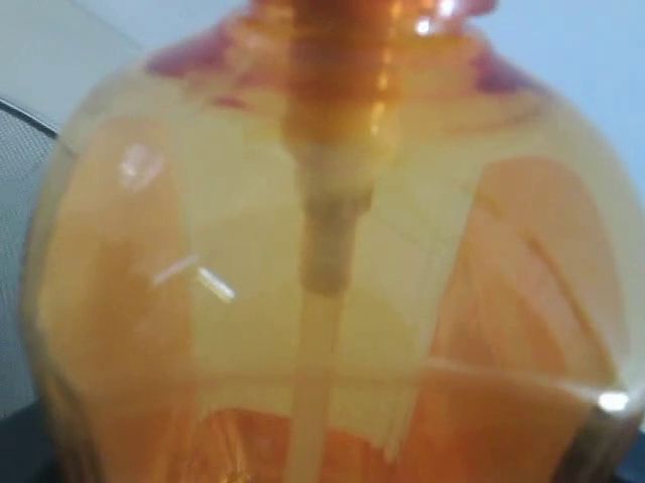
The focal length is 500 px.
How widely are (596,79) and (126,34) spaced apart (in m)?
0.451

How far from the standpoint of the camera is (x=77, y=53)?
1.524 feet

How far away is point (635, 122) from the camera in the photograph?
41.5cm

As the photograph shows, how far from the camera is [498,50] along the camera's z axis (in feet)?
1.399

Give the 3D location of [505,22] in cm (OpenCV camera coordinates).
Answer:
(15.3, -16.3, 41.5)

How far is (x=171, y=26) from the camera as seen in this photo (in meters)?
0.505

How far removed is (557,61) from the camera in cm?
41.5

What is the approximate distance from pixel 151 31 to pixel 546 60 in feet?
1.243

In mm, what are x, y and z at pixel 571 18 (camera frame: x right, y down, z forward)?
(200, -160, 399)

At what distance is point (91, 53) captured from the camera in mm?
480

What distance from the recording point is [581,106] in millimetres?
423

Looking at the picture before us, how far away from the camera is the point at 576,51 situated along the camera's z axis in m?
0.408
